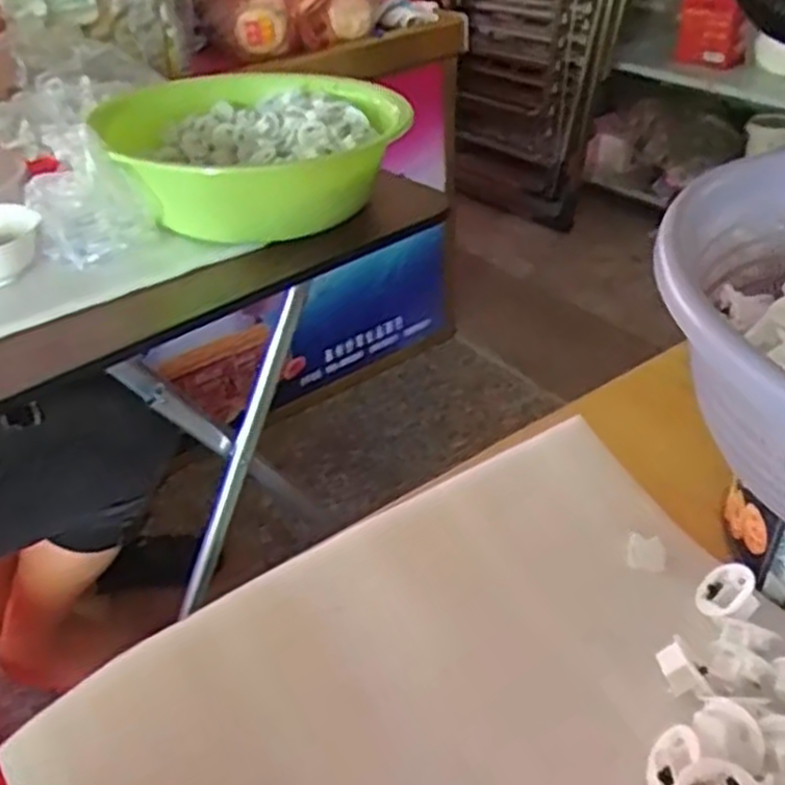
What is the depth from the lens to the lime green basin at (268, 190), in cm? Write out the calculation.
Edge pixels: (86, 121), (412, 121)
Real size parallel to the image plane ~ 36.4 cm
Apparent size = 412 - 86 = 326 px
Focal length ~ 820 px
Distance from the camera = focal length * real size / apparent size = 820 * 36.4 / 326 = 91.6 cm
